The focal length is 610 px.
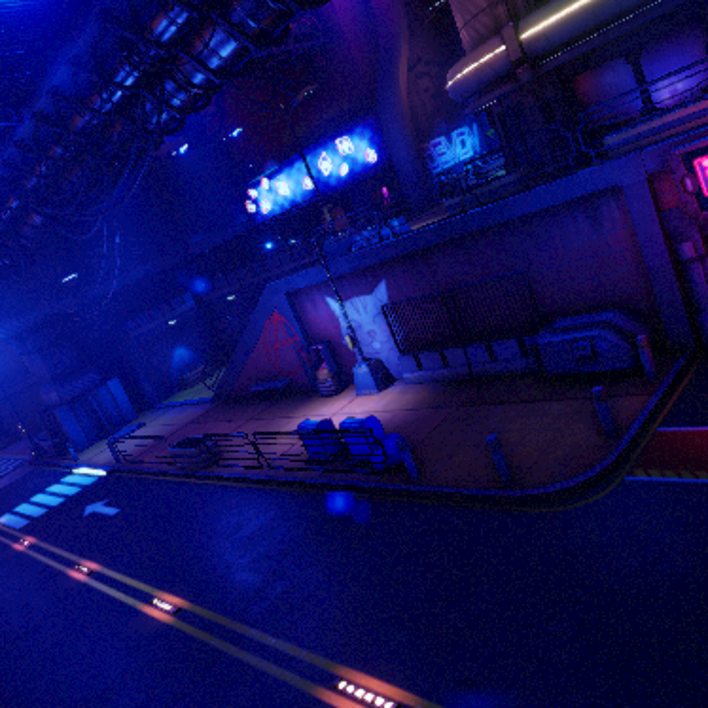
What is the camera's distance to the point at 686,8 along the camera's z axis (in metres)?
18.0

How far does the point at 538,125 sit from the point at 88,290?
2524 cm

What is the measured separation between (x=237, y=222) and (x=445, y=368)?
25.3 metres

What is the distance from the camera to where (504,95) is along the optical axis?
22472 mm

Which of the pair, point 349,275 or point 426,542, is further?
point 349,275

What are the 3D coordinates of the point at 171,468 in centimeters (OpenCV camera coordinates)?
(-699, 437, 2200)

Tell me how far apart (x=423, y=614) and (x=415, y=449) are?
596 centimetres

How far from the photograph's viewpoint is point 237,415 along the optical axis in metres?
25.6

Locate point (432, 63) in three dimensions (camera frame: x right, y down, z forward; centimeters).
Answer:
(387, -1543, 3412)

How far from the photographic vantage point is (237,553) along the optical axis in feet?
46.5

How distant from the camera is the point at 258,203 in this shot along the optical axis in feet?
133

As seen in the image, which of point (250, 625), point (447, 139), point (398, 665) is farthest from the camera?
point (447, 139)

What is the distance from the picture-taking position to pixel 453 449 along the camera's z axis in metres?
14.9

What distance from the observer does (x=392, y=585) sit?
36.0 feet

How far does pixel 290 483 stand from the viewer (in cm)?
1675

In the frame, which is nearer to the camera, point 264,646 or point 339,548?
point 264,646

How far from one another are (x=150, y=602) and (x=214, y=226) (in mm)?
29832

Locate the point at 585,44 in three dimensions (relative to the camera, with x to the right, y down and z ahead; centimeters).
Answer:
(643, -883, 1910)

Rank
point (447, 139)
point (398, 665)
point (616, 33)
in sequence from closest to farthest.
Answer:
point (398, 665)
point (616, 33)
point (447, 139)

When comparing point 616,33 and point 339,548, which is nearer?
point 339,548

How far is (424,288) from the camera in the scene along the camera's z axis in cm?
1946

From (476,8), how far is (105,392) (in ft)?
82.9

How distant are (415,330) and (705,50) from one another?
10651mm
